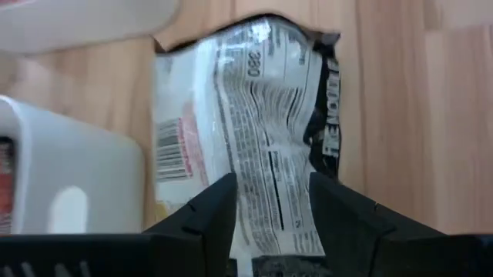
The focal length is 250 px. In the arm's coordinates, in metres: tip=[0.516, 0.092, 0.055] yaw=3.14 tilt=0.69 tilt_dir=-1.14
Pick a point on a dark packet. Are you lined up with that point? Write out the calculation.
Dark packet: pixel (258, 122)
Spot straight below the gripper: (274, 185)
Offset right in the picture ≈ -0.004 m
Offset up in the picture ≈ 0.027 m
Picture right, in the arm's axes = (cos(yaw), sin(yaw)) = (cos(3.14), sin(3.14)) = (-1.000, 0.002)
Picture up, in the arm's axes = (-sin(yaw), cos(yaw)) = (-0.002, -1.000)
Move = offset right × picture right + offset up × picture up = -0.004 × (-1.000, 0.002) + 0.027 × (-0.002, -1.000) = (0.004, -0.027) m
Goal = tip + move = (0.516, 0.092) + (0.004, -0.027) = (0.520, 0.065) m
Distance to move = √(0.004² + (-0.027)²) = 0.027 m
Lined up (within 0.02 m)? 0.027 ≥ 0.02, so no
